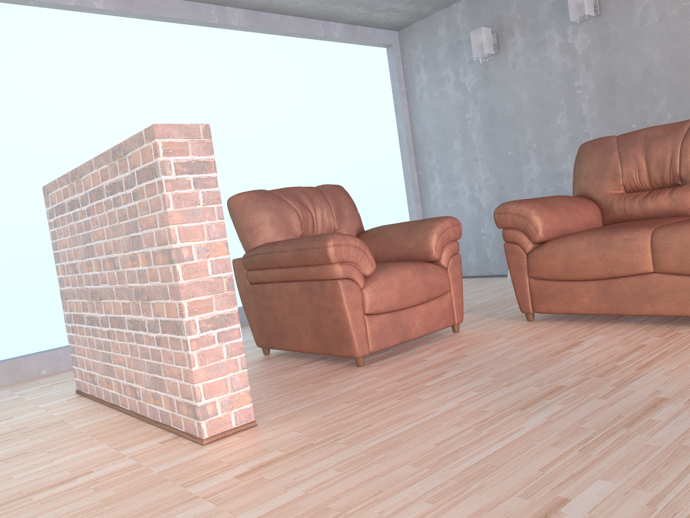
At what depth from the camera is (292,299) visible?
294 cm

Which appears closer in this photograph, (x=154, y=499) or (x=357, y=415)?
(x=154, y=499)

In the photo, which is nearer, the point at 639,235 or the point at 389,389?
the point at 389,389

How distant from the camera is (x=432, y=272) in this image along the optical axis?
3.03 meters

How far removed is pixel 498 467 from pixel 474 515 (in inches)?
9.5

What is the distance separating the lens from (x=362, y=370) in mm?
2664

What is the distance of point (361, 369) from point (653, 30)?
10.7 feet

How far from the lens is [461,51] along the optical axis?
17.6 ft

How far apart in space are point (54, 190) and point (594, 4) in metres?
3.89

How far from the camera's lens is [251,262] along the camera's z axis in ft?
10.2

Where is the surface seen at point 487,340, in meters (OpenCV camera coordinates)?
(0.69, 0.40, 2.90)

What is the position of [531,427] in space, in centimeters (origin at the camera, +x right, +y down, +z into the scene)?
(54, 48, 172)

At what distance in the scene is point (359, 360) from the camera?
8.94ft

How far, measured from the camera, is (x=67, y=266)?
2.85m

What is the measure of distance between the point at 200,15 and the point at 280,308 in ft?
8.74

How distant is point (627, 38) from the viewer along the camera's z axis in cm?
426

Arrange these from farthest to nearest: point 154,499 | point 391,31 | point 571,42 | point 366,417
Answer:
point 391,31
point 571,42
point 366,417
point 154,499

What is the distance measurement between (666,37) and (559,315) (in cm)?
223

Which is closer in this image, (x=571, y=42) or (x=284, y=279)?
(x=284, y=279)

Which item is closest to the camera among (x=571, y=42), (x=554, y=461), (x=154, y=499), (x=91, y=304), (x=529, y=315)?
(x=554, y=461)

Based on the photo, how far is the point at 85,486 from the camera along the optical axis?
1751mm

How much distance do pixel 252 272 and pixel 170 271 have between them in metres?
1.17

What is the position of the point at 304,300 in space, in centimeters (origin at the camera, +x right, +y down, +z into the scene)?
(-20, 20, 287)
